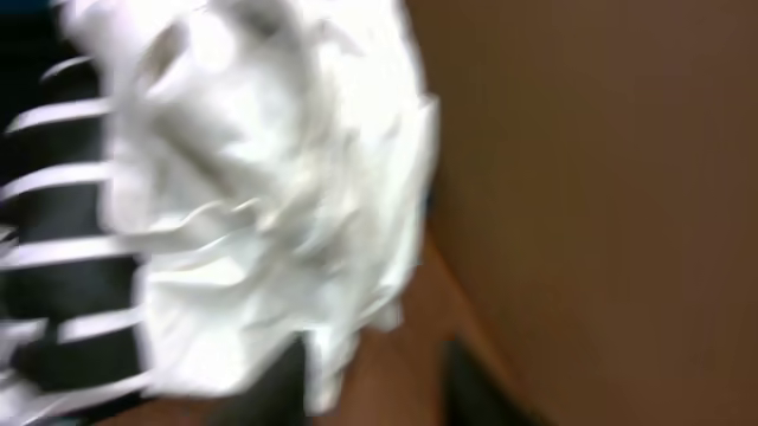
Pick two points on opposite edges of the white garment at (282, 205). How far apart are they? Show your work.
Physical size: about 12.9 cm
Endpoints: (102, 205), (422, 205)
Apparent size = 422 - 102 = 320 px
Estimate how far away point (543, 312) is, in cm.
35.3
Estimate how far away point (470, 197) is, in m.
0.36
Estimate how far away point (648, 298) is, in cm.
27.7
